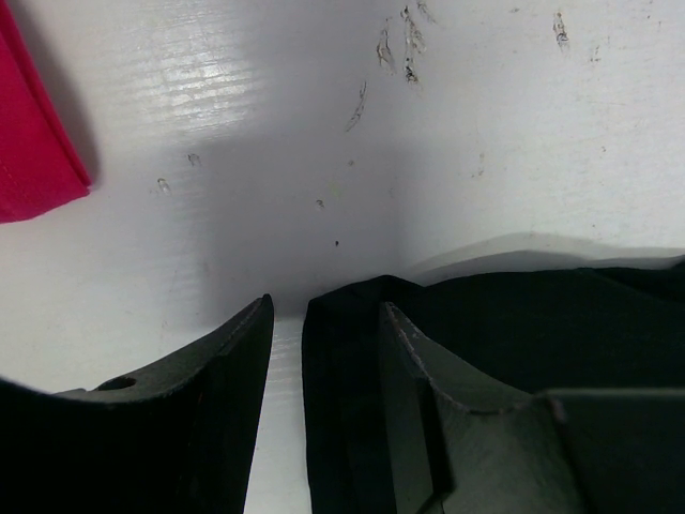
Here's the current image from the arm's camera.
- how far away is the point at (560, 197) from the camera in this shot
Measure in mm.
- approx. 150 millimetres
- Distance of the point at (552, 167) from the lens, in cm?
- approx. 14.4 centimetres
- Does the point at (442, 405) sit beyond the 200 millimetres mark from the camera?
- no
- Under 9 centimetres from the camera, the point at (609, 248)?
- no
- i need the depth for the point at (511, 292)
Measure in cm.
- approx. 16.1 centimetres
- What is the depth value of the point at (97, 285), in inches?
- approx. 5.5 inches
